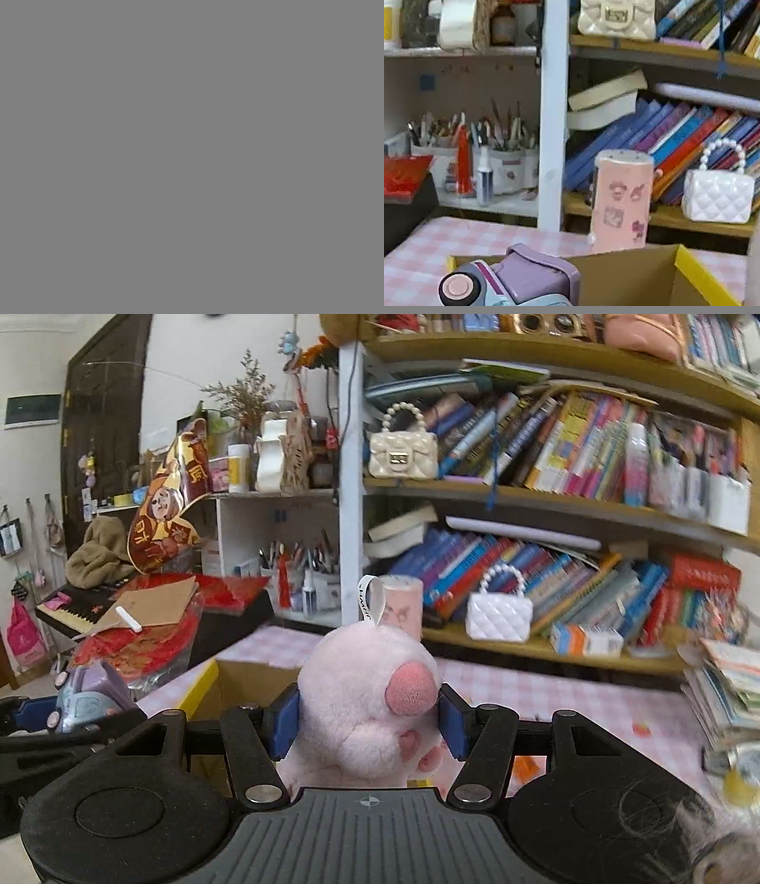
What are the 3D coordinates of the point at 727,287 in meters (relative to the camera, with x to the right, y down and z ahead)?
(0.230, 0.186, 0.561)

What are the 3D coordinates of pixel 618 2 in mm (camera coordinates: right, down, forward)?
(76, -235, 627)

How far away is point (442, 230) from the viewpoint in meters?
0.68

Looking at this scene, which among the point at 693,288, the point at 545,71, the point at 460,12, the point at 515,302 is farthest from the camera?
the point at 545,71

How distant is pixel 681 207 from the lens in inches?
29.16

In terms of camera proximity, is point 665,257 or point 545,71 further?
point 545,71

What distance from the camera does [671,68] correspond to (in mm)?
751

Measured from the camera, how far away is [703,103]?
2.311 ft

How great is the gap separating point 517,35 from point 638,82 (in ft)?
0.77

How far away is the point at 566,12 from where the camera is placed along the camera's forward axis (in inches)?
25.12

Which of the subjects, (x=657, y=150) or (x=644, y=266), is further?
(x=657, y=150)

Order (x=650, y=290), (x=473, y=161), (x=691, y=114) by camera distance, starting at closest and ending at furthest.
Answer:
(x=650, y=290) < (x=691, y=114) < (x=473, y=161)

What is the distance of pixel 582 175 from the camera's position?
0.77 m

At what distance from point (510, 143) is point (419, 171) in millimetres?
215

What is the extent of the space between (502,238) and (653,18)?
1.393ft

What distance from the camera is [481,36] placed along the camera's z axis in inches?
26.05

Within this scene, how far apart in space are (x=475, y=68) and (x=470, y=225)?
43.3cm

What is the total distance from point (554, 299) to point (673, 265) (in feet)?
1.05

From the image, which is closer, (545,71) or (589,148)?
(545,71)

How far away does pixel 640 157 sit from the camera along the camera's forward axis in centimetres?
59.0

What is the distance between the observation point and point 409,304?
464mm

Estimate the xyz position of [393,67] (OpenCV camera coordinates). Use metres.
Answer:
(-0.394, -0.202, 0.878)

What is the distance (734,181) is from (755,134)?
105 mm
